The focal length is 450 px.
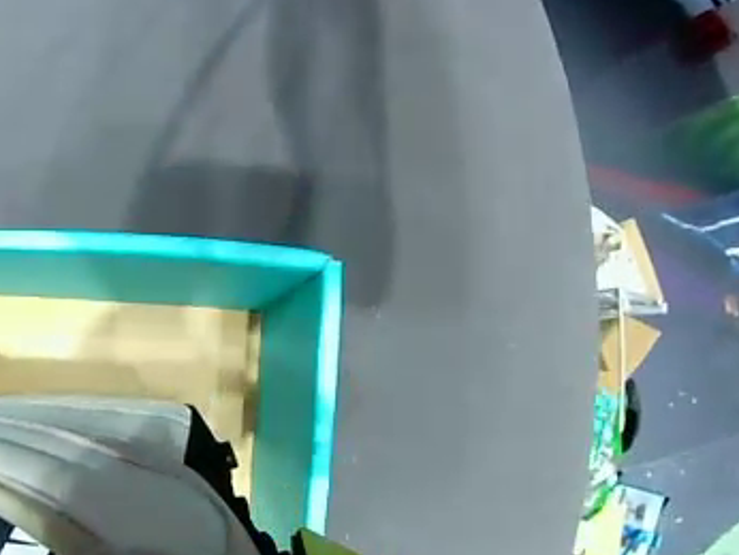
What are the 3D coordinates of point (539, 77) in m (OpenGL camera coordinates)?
(0.217, 0.252, -0.496)

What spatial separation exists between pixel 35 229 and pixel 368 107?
287 mm

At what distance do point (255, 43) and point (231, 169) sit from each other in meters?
0.131

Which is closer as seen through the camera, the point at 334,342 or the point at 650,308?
the point at 334,342

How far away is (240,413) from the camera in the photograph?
11.39 inches

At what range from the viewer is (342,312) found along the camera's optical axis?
0.339 meters

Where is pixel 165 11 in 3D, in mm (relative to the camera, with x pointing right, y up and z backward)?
(-163, 252, -329)

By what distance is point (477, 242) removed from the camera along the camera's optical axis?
402mm

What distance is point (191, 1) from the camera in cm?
34.1

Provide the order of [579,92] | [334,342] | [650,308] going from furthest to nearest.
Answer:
[579,92] → [650,308] → [334,342]

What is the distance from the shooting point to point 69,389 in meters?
0.246

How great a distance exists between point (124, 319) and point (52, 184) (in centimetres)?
12.2

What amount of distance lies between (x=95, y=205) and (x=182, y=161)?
73 millimetres

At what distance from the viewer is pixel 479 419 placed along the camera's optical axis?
373mm

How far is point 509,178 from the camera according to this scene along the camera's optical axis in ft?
1.427

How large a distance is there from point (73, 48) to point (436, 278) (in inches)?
14.54

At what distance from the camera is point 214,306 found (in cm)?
28.7

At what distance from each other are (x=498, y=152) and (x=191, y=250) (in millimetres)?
355

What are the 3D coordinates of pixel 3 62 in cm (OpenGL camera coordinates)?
(-29.3, 21.1, -26.5)

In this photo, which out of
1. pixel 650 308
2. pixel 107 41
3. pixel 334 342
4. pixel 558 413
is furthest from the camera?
pixel 650 308

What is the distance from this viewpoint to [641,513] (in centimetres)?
119.3

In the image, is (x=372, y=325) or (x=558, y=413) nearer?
(x=372, y=325)
